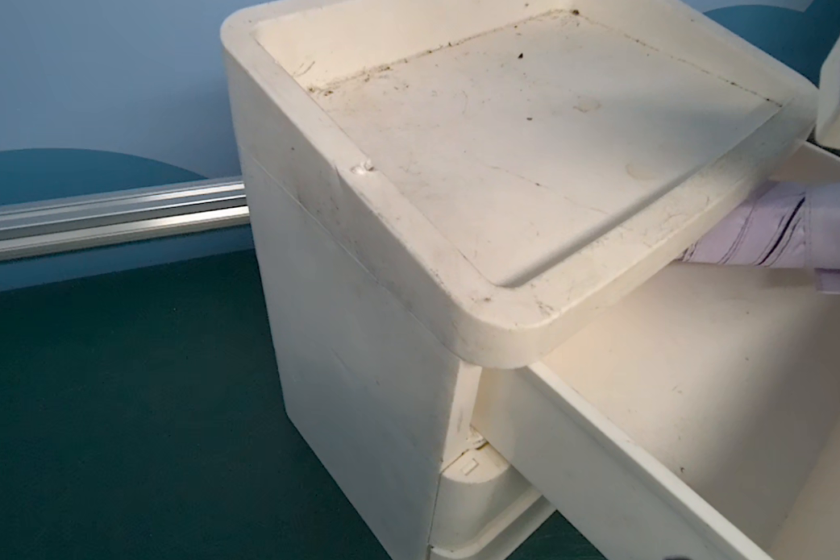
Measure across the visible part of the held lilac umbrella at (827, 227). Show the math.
Real size ≈ 4.2 cm
Opposite edges: (827, 184), (827, 284)
Size in pixels = 284 − 184 = 100 px
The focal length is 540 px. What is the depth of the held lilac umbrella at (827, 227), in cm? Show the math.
Distance from the camera = focal length × real size ÷ size in pixels = 540 × 4.2 ÷ 100 = 22.7 cm
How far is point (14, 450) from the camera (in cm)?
38.6
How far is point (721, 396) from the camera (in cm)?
26.7
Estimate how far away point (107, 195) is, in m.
0.452
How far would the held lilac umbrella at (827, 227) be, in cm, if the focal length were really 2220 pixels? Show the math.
Distance from the camera = focal length × real size ÷ size in pixels = 2220 × 4.2 ÷ 100 = 93.2 cm
